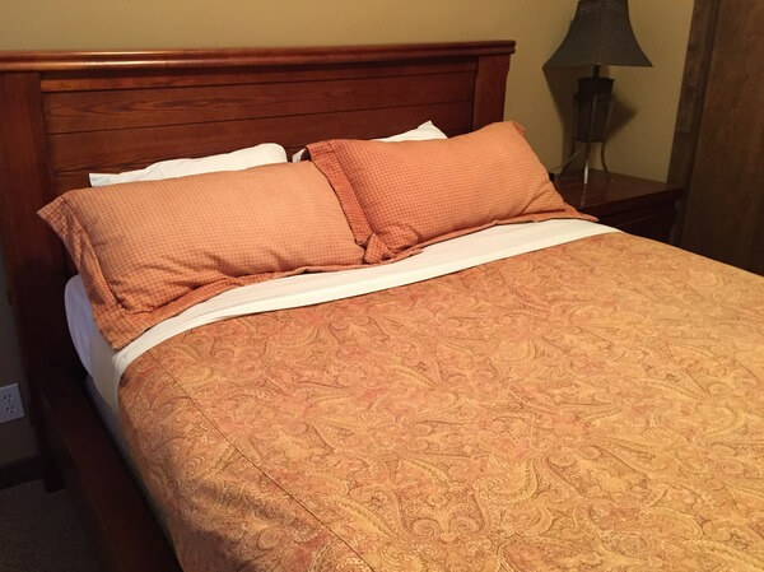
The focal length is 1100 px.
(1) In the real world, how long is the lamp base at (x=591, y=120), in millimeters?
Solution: 409 millimeters.
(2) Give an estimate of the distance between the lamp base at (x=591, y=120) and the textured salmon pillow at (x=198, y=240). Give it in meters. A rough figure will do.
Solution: 1.74 meters.
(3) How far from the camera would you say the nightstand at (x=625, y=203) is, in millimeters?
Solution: 3648 millimeters.
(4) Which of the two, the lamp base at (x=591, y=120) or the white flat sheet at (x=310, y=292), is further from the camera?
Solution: The lamp base.
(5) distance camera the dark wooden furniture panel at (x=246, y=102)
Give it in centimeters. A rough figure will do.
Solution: 308 centimeters.
